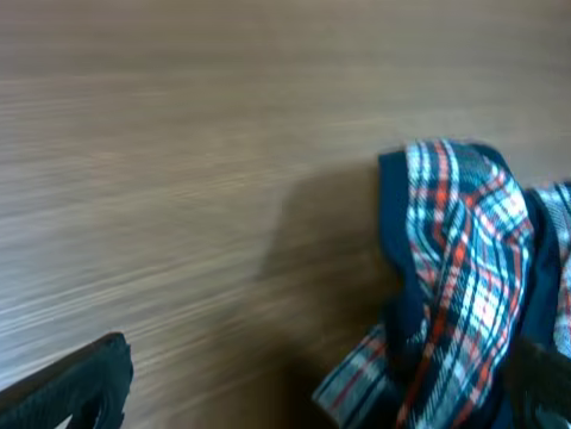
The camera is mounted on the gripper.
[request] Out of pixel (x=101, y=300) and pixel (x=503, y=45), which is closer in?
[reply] pixel (x=101, y=300)
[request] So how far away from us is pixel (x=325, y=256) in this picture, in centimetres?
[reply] 24.0 centimeters
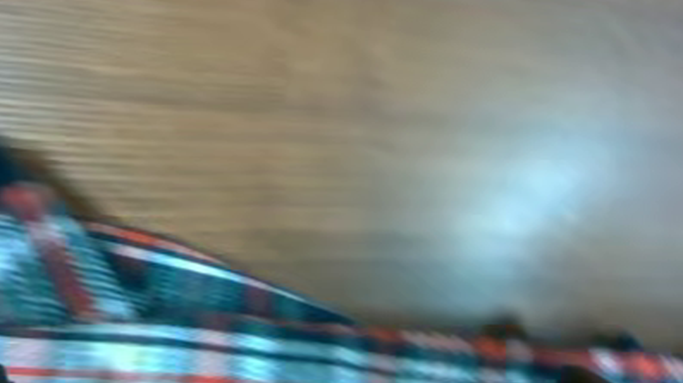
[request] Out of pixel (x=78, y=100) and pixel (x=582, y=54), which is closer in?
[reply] pixel (x=78, y=100)
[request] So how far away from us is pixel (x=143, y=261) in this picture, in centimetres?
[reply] 18.1 centimeters
